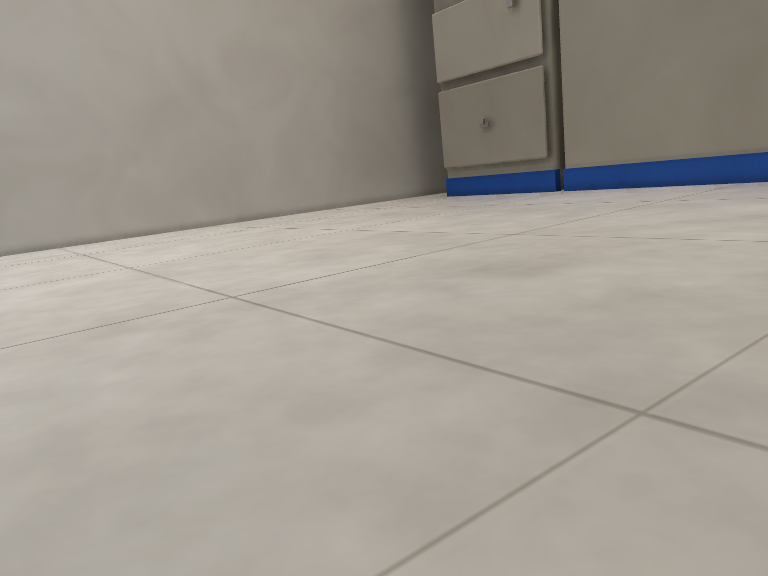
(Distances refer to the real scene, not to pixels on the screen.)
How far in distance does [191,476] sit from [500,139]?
2370 mm

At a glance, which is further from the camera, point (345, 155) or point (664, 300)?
point (345, 155)

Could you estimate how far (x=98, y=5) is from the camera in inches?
84.55

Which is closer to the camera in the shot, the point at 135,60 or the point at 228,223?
the point at 135,60

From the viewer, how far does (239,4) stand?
2.471m

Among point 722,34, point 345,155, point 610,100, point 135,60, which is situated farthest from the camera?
point 345,155

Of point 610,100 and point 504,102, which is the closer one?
point 610,100

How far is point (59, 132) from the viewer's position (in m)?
2.111

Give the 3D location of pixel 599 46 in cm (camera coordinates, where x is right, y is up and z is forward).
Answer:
(78.6, 88.1, 206.0)

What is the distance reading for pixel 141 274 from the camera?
3.749ft

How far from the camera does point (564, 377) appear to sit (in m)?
0.384

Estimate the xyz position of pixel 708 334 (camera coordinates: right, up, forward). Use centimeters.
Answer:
(25.1, -3.6, 43.8)

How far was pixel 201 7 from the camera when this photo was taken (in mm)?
2375

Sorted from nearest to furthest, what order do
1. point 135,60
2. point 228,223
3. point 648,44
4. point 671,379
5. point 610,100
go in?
1. point 671,379
2. point 648,44
3. point 610,100
4. point 135,60
5. point 228,223

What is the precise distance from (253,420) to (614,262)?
0.563 m

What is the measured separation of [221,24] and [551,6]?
1.372 metres

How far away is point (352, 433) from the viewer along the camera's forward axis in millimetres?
334

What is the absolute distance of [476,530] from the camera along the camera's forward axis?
0.767 ft

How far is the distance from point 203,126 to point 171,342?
6.775 ft

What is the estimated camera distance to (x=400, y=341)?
505 millimetres

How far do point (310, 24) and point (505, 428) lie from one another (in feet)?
9.005

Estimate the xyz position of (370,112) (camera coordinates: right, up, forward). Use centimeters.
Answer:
(-7.0, 91.2, 293.6)

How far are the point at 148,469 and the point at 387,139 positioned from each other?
2.849 meters
